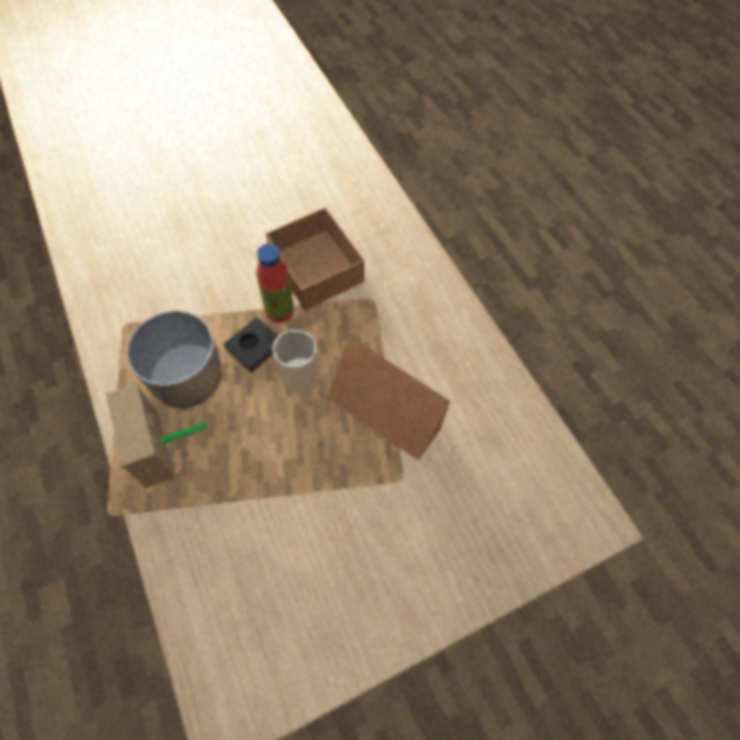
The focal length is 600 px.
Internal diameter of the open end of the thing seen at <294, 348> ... 5 centimetres
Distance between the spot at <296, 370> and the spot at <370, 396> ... 10 centimetres
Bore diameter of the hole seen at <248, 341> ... 3 centimetres
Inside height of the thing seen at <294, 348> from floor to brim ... 8 centimetres
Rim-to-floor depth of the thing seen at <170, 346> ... 8 centimetres
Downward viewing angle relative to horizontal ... 63 deg
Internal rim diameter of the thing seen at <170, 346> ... 11 centimetres
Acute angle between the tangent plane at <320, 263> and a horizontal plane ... 0 deg
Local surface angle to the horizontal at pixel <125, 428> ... 0 deg
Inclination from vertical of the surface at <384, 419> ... 30 deg
